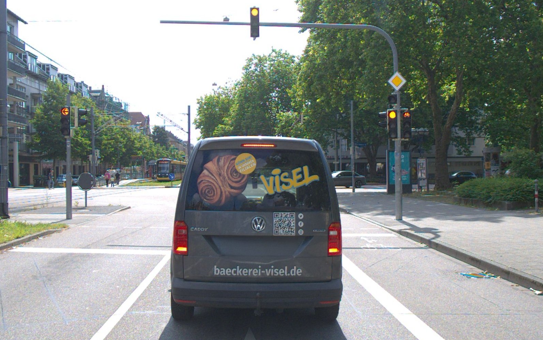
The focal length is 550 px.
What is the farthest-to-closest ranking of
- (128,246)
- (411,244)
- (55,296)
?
(411,244) > (128,246) > (55,296)

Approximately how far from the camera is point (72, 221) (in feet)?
51.4

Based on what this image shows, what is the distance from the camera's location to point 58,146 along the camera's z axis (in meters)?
72.3

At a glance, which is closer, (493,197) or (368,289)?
(368,289)

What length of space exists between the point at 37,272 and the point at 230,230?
175 inches

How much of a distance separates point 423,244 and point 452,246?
52.8 inches

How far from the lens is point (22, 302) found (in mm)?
6239

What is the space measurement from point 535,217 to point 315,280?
1227cm

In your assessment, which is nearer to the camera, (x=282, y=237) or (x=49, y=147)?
(x=282, y=237)

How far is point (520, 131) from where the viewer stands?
7520 centimetres

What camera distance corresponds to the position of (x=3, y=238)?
10393 mm

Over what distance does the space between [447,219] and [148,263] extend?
32.8ft

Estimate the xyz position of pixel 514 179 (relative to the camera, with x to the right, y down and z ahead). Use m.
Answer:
(8.46, 0.33, 19.50)

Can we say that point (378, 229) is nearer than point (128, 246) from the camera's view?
No

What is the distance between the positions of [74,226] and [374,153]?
66.0 meters

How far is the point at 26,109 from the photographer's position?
253 ft

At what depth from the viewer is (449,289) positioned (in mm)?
7403

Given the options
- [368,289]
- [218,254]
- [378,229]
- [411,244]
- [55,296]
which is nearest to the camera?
[218,254]

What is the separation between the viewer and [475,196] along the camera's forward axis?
69.6 feet

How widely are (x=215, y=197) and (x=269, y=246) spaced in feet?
2.23

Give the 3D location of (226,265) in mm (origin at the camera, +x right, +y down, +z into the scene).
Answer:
(-407, 820, 4995)

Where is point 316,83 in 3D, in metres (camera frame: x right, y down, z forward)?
(2.94, -5.36, 36.32)

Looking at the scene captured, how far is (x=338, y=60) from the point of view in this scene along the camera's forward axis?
34.2 metres
